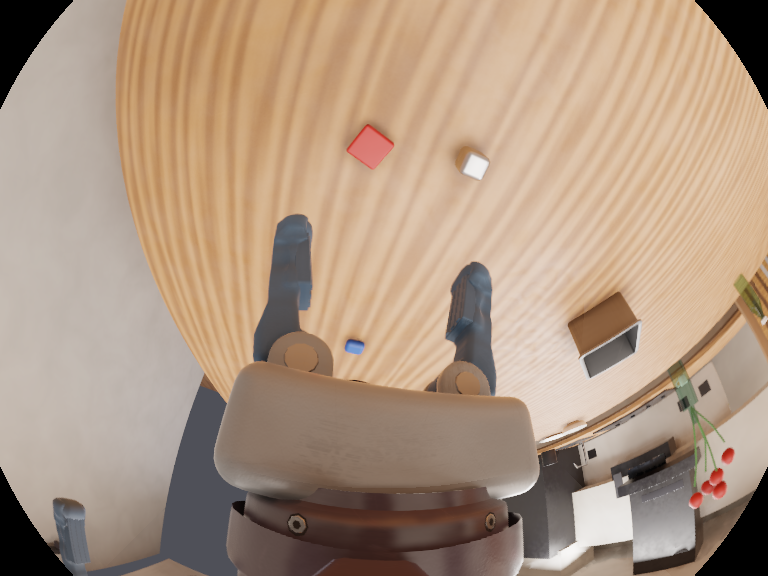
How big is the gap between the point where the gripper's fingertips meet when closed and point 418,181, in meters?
0.159

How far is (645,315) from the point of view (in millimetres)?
386

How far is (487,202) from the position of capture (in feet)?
0.840

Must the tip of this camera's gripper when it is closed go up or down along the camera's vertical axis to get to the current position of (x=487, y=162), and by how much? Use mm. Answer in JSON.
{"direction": "up", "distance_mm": 97}

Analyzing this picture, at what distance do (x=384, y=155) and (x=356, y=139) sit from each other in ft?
0.100

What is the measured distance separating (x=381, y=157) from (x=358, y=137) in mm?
29

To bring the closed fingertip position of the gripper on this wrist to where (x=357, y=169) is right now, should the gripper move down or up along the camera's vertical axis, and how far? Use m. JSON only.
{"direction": "up", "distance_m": 0.104}

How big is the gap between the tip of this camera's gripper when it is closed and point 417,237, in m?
0.182

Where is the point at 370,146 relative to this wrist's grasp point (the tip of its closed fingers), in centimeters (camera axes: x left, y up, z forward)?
(1.4, 11.5, 8.9)

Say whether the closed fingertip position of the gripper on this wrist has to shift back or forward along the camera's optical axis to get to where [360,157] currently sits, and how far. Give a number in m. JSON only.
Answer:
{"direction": "forward", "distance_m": 0.097}

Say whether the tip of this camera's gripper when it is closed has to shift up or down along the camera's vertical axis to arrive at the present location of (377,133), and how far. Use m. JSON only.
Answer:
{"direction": "up", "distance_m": 0.124}

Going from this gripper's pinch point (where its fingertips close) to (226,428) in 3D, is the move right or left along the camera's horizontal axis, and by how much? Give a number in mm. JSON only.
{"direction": "left", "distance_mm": 30}

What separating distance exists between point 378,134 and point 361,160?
0.031 metres

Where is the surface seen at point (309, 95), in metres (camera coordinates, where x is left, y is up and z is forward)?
(0.069, 0.179, 0.184)

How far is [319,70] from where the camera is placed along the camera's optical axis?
0.546 ft

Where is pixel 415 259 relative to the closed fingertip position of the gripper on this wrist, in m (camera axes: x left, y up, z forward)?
(-0.038, 0.020, 0.195)

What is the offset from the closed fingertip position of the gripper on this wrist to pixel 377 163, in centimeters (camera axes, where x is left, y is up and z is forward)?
(0.8, 10.2, 10.1)

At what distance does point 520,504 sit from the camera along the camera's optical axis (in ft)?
6.620

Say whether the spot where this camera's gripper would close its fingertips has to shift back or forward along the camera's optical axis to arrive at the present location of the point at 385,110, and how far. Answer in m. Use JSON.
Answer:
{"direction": "forward", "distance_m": 0.074}

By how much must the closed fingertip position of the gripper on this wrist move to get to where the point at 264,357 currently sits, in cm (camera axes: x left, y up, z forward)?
(3.4, -3.5, -5.9)
